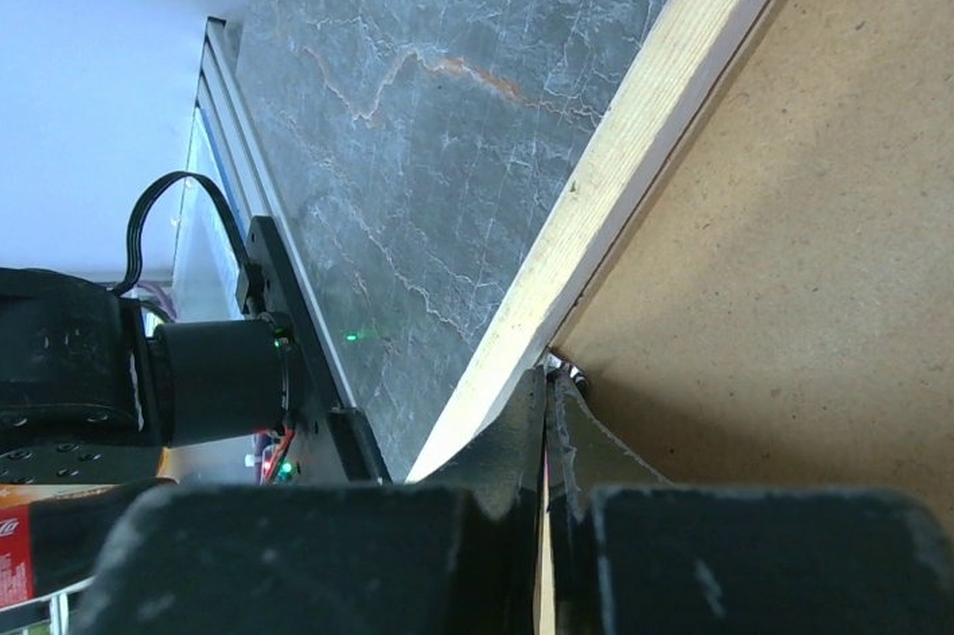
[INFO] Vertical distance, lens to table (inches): 4
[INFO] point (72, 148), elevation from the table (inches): 3
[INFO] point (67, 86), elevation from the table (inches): 3
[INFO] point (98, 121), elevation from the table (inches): 3
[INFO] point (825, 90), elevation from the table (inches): 0
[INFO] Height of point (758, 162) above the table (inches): 0
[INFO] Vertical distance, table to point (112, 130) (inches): 2
